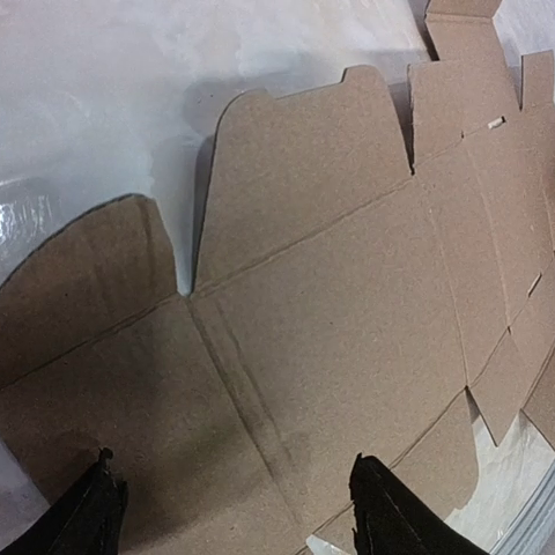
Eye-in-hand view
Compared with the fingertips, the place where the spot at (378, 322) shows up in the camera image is higher.
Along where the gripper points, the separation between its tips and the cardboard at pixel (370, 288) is 0.06 meters.
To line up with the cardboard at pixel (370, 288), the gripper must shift right.
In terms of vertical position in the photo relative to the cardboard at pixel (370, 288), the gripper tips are further down.
